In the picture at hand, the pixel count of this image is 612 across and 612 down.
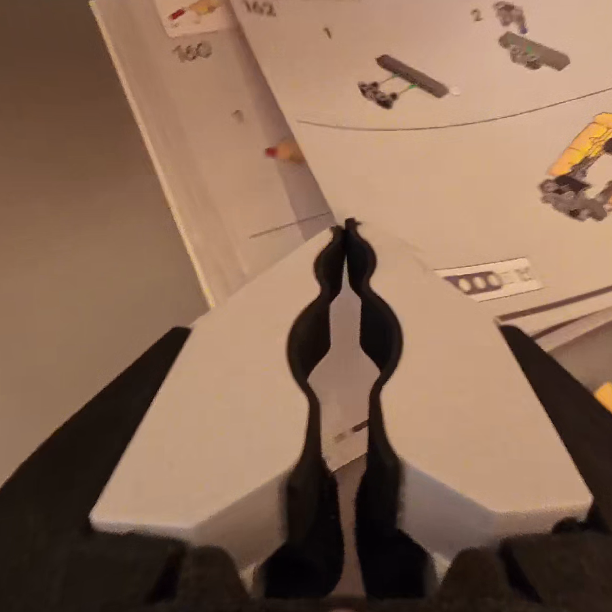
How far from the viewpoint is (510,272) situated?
0.22 meters

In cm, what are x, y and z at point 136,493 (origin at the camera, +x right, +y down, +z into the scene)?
(-2.1, 2.4, 7.1)

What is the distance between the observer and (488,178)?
0.728 feet

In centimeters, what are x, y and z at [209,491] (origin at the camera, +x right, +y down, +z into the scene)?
(-1.2, 2.3, 7.0)

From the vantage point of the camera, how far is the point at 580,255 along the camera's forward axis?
0.22 m

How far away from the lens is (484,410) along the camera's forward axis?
78 millimetres

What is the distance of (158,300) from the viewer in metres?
0.19

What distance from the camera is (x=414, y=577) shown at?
19.4 cm

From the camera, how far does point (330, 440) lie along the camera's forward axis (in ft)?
0.63

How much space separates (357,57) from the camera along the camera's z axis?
218 millimetres

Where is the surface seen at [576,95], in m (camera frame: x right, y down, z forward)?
(0.128, -0.099, 0.231)

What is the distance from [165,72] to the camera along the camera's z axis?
0.654 ft
